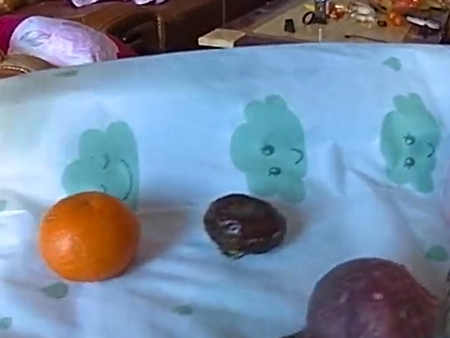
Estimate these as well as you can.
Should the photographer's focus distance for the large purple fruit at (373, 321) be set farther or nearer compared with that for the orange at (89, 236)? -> nearer
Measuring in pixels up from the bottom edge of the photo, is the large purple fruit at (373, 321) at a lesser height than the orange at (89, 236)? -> yes
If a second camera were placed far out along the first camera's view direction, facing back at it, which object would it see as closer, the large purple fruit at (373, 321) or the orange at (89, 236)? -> the orange
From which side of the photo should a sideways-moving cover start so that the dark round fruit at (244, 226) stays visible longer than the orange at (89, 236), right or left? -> left
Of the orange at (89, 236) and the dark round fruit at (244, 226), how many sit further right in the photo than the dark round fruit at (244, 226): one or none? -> none
